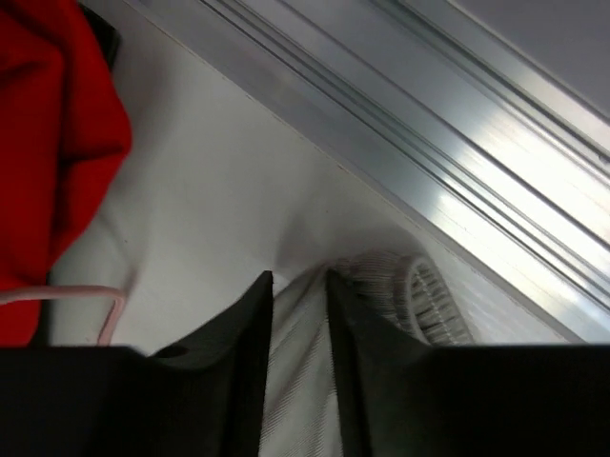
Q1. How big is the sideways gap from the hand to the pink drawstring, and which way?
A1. 8.7cm to the left.

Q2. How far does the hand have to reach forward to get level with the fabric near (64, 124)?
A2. Around 1.2cm.

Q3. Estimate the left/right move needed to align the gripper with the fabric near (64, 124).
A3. 6.7cm to the left.

